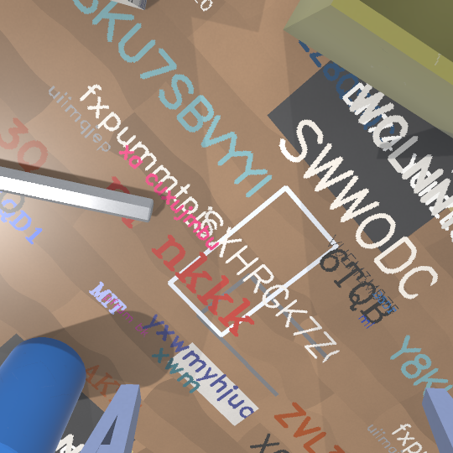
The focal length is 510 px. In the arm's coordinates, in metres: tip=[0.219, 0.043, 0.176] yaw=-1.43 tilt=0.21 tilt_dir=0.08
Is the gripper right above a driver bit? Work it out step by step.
Driver bit: at (42, 187)
Where the gripper would land: (255, 231)
Gap right in the picture ≈ -0.081 m
Gap up in the picture ≈ 0.021 m
Picture right, in the arm's axes = (cos(yaw), sin(yaw)) = (cos(-1.43), sin(-1.43)) = (0.140, -0.990)
Picture up, in the arm's axes = (-sin(yaw), cos(yaw)) = (0.990, 0.140)
Move = gap right × picture right + gap up × picture up = -0.081 × (0.140, -0.990) + 0.021 × (0.990, 0.140) = (0.009, 0.083) m
Goal = tip + move = (0.219, 0.043) + (0.009, 0.083) = (0.228, 0.126) m
Length of the move = √(0.009² + 0.083²) = 0.083 m
Lined up (within 0.02 m)? 0.083 ≥ 0.02, so no
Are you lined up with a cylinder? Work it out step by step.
Cylinder: at (23, 402)
Where the gripper would land: (255, 231)
Gap right in the picture ≈ -0.084 m
Gap up in the picture ≈ -0.050 m
Picture right, in the arm's axes = (cos(yaw), sin(yaw)) = (cos(-1.43), sin(-1.43)) = (0.140, -0.990)
Picture up, in the arm's axes = (-sin(yaw), cos(yaw)) = (0.990, 0.140)
Move = gap right × picture right + gap up × picture up = -0.084 × (0.140, -0.990) + (-0.050) × (0.990, 0.140) = (-0.061, 0.076) m
Goal = tip + move = (0.219, 0.043) + (-0.061, 0.076) = (0.158, 0.119) m
Length of the move = √((-0.061)² + 0.076²) = 0.097 m
Lined up (within 0.02 m)? 0.097 ≥ 0.02, so no
